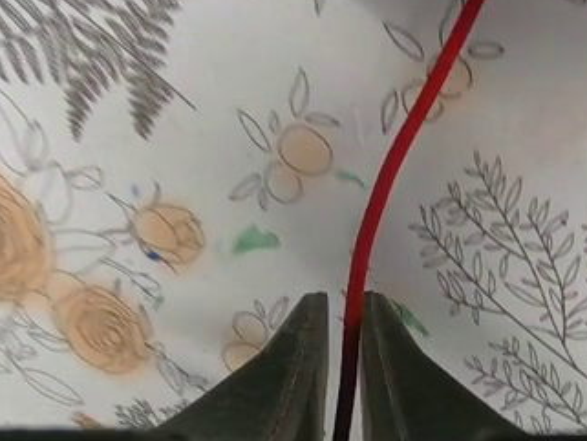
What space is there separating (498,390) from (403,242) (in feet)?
0.142

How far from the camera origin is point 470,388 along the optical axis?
0.300ft

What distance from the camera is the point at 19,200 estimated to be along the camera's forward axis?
19.7 cm

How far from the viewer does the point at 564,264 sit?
0.499 ft

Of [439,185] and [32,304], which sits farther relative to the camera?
[32,304]

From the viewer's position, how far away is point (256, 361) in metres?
0.105

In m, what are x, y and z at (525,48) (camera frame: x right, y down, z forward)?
(0.046, -0.034, 0.139)

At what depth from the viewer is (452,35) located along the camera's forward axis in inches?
5.63

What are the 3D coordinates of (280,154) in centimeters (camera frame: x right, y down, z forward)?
(-0.3, -1.5, 16.6)

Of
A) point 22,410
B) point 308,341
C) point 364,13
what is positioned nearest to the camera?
point 308,341

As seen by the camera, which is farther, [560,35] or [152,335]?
[152,335]

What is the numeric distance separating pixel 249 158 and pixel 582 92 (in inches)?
2.94

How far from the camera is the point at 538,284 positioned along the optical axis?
0.156 metres

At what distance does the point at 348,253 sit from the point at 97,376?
88mm

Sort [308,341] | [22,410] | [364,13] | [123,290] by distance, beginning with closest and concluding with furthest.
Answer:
[308,341] < [364,13] < [123,290] < [22,410]

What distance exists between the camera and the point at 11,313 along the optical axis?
21.3 cm

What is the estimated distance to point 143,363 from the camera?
0.665 ft

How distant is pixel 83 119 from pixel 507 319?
0.369 feet

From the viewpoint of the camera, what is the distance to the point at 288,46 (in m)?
0.156

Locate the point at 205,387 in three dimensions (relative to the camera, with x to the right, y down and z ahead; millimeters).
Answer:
(-11, 22, 94)

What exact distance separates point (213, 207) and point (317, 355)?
67 millimetres

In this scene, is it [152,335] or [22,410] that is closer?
[152,335]

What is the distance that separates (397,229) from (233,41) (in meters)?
0.056
